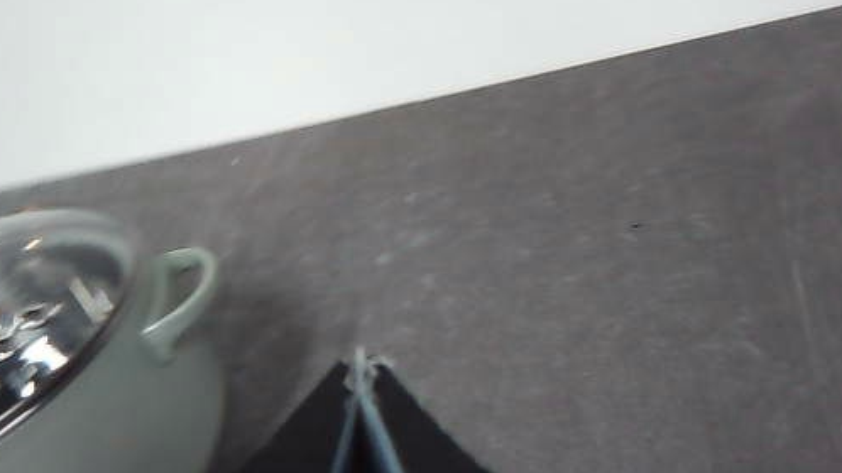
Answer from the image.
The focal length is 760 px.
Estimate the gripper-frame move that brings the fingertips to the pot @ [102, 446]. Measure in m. left: 0.125; down: 0.156; forward: 0.187
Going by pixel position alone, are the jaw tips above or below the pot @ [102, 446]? Above
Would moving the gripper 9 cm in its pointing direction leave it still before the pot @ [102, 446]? Yes
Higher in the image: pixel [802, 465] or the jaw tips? The jaw tips
